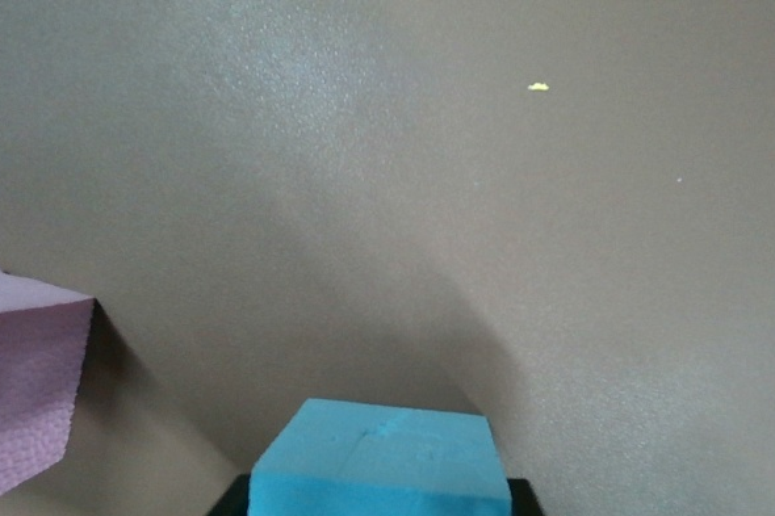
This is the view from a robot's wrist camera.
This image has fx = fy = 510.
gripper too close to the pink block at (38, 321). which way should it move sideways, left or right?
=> right
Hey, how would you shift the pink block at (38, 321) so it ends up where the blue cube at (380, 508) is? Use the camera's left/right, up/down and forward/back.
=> 10.2 cm to the right / 4.3 cm down / 3.2 cm back
